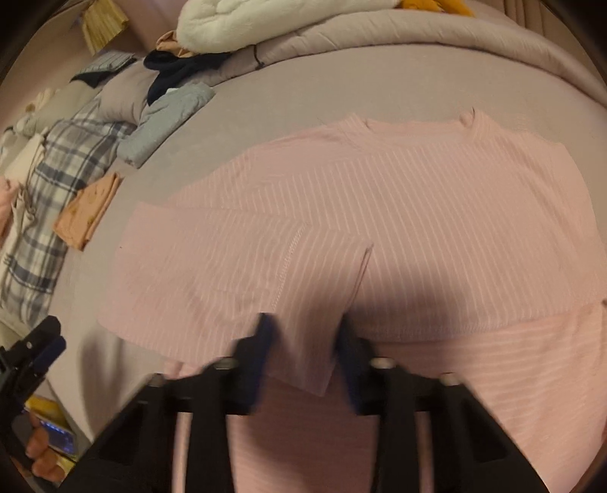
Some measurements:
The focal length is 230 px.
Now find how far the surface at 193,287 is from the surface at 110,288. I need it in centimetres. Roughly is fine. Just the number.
14

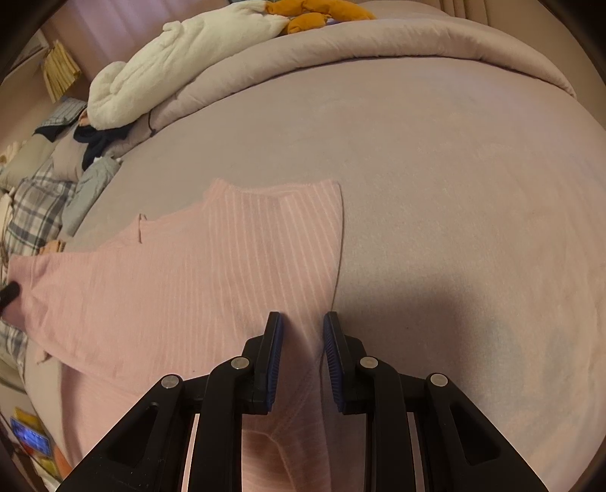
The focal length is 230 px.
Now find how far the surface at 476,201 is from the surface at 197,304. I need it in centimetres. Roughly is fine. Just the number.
18

